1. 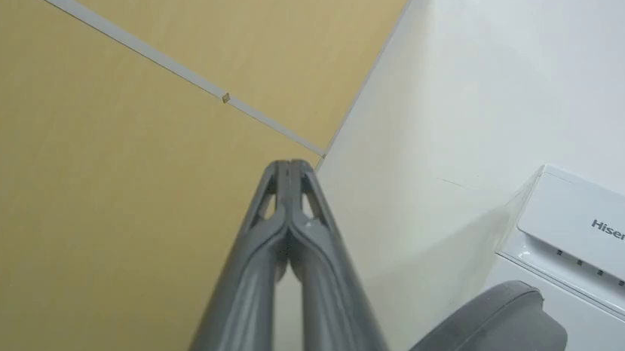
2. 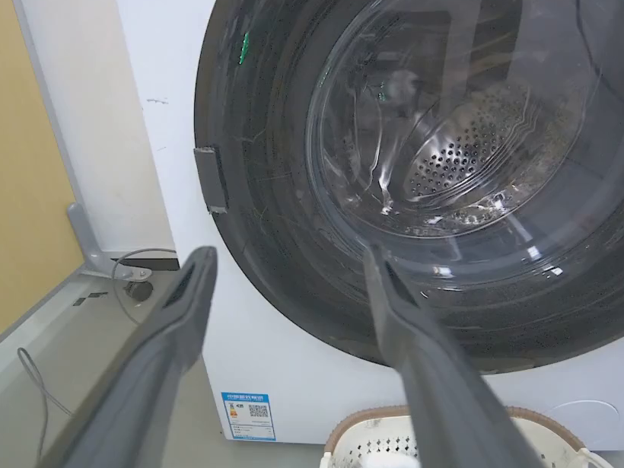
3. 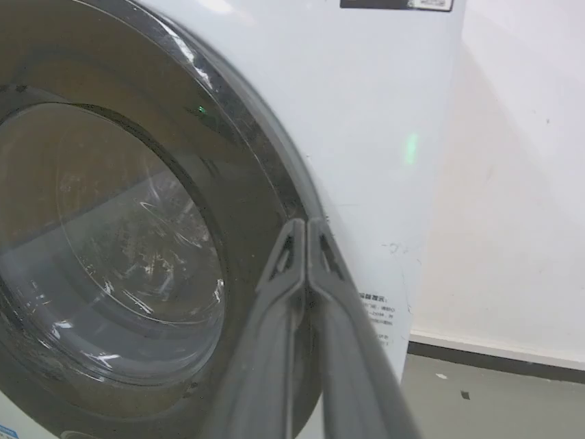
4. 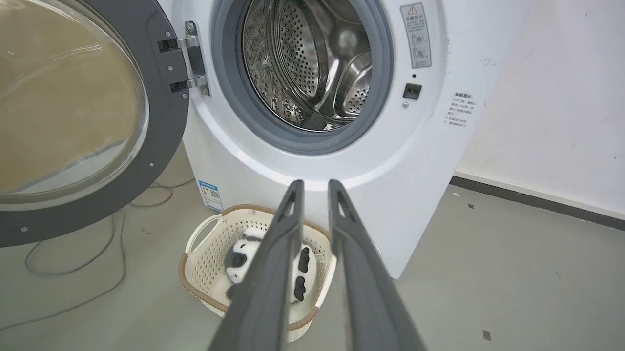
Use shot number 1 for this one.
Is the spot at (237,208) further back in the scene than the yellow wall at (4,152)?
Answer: Yep.
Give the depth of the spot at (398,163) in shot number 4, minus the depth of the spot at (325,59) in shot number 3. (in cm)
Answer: 20
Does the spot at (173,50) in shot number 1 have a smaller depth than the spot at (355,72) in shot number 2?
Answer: Nope.
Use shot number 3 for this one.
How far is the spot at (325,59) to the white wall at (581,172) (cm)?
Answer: 70
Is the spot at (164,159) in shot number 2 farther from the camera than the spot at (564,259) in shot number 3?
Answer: Nope.
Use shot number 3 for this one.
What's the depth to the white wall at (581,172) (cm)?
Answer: 64
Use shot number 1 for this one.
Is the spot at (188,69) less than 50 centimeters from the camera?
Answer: Nope.
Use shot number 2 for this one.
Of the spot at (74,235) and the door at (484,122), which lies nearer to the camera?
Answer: door at (484,122)
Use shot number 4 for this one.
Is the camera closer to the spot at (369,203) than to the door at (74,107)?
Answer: Nope.
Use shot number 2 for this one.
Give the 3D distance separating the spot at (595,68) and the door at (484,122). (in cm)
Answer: 10
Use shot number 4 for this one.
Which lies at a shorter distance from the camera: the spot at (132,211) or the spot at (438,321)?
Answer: spot at (438,321)
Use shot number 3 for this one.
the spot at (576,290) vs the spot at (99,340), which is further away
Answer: spot at (576,290)
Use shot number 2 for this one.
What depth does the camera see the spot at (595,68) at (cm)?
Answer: 33
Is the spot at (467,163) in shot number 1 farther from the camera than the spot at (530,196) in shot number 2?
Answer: Yep.
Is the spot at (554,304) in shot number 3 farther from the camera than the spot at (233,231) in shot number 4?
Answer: Yep.
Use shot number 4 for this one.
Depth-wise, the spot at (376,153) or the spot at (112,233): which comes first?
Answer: spot at (376,153)
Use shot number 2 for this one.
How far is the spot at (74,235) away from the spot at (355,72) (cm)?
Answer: 95
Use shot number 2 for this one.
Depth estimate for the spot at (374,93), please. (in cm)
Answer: 36
